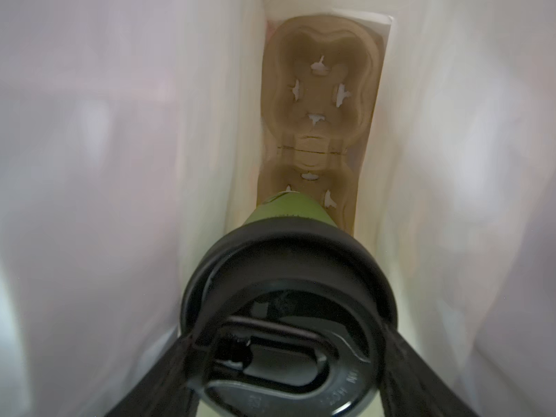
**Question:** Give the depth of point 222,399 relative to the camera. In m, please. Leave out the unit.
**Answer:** 0.081

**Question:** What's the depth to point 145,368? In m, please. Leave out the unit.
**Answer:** 0.179

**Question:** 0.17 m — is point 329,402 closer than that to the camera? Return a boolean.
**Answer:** True

